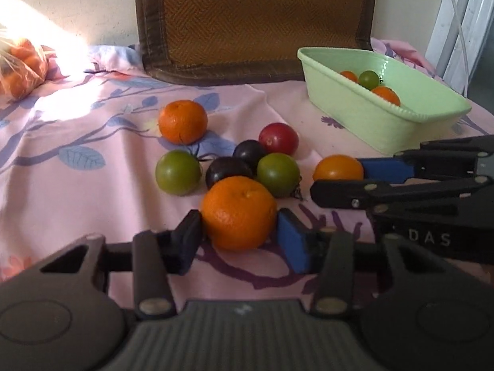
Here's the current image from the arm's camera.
**Suppose a calibration error shifted a marker from the red tomato seen at (276, 137) to the green tomato seen at (179, 171). In which direction is the shift, left or right?**
Left.

**If the camera image is displayed rotated a half-turn, which side, right or left, would the green tomato seen at (179, 171) be on relative to the red tomato seen at (276, 137)?**
Right.

